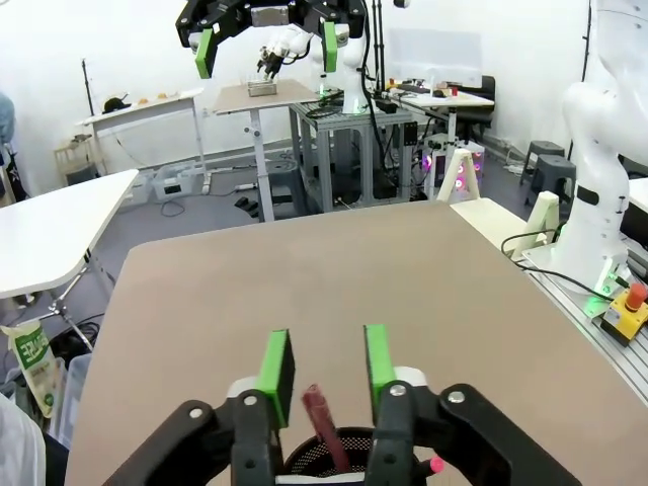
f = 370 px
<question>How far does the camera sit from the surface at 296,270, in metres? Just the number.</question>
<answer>0.526</answer>
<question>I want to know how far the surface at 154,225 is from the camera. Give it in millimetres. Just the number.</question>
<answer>2710</answer>
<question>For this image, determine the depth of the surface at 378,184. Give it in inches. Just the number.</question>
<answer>97.4</answer>
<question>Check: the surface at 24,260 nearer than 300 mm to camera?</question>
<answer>No</answer>
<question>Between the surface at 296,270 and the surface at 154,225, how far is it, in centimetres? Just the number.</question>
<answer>256.8</answer>
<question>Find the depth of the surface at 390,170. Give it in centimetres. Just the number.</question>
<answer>249.9</answer>
